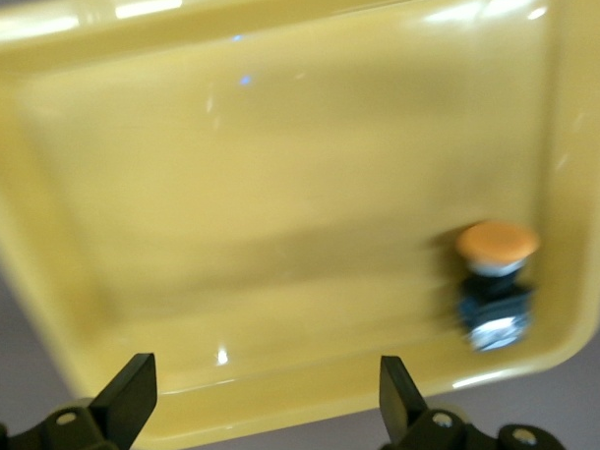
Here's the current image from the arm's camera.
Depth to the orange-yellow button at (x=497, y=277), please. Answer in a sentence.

The distance from the camera to the orange-yellow button at (x=497, y=277) is 229 mm.

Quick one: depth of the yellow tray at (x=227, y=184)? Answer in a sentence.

Looking through the camera, the yellow tray at (x=227, y=184) is about 216 mm away.

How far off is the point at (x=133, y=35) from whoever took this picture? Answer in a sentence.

In camera coordinates, the point at (x=133, y=35) has a depth of 171 mm.

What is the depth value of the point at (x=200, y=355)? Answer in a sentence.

The z-distance from the camera to the point at (x=200, y=355) is 260 mm.

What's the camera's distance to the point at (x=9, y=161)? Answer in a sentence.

Relative to the camera, the point at (x=9, y=161) sits at a depth of 184 mm.

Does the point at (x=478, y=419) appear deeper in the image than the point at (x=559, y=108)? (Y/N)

Y.

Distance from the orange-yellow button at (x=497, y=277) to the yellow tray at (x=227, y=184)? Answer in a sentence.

The Euclidean distance from the yellow tray at (x=227, y=184) to the orange-yellow button at (x=497, y=277) measures 170 mm.

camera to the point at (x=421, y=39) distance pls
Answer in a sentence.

The point at (x=421, y=39) appears at a camera distance of 198 mm.

